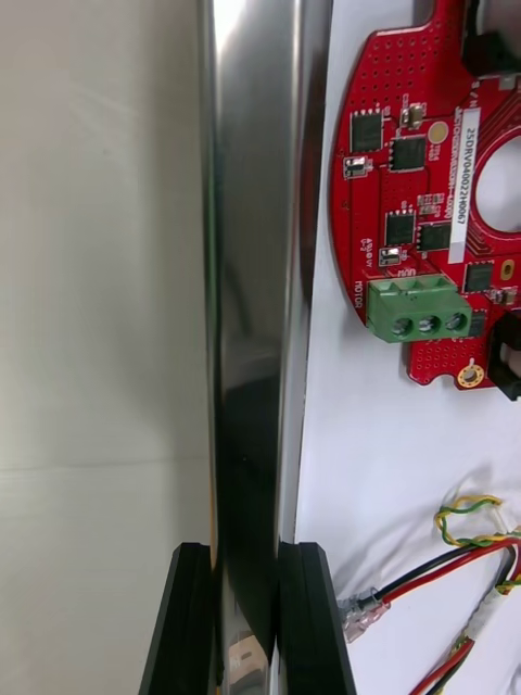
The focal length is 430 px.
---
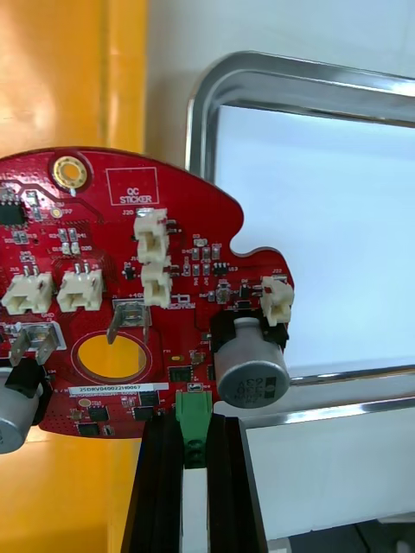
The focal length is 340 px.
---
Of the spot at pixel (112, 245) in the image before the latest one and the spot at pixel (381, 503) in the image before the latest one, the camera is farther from the spot at pixel (381, 503) in the image before the latest one.
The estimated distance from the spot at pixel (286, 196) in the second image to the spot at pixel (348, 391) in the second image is 176 mm.
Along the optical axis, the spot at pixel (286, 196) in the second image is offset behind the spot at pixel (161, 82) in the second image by 35 mm.
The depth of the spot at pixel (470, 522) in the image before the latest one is 153 mm.
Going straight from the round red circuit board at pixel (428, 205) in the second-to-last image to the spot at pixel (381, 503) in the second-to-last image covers 96 mm.
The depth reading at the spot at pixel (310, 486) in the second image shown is 338 mm.
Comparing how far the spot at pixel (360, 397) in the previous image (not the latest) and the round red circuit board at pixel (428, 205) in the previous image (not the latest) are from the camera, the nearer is the round red circuit board at pixel (428, 205) in the previous image (not the latest).
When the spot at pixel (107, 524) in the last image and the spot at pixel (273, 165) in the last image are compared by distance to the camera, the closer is the spot at pixel (273, 165) in the last image.
